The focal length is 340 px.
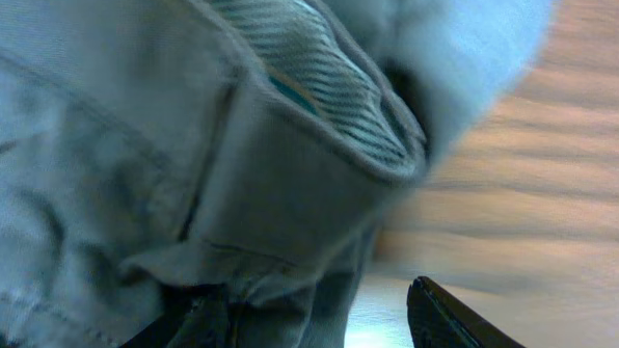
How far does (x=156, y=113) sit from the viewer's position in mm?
105

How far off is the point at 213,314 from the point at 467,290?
8.8 centimetres

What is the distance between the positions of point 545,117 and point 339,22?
0.082 metres

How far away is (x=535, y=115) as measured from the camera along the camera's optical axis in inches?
4.67

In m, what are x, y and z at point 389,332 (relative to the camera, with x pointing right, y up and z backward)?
(0.028, -0.056, -0.117)

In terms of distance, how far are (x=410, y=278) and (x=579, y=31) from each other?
0.108 m

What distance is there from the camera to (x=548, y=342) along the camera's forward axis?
0.394ft

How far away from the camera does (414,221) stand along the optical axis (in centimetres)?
11.7

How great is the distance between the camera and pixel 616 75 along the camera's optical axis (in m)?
0.120

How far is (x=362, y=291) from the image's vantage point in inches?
4.58

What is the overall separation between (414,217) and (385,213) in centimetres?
1.1

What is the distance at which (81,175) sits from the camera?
0.350 feet

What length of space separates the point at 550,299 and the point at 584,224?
30mm

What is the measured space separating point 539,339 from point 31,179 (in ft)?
0.595

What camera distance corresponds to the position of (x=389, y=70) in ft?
0.373

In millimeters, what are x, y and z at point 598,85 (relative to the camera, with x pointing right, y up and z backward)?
(106, 32, -120)

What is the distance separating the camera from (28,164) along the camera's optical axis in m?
0.106

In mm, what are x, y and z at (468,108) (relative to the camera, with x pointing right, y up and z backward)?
(56, 23, -116)
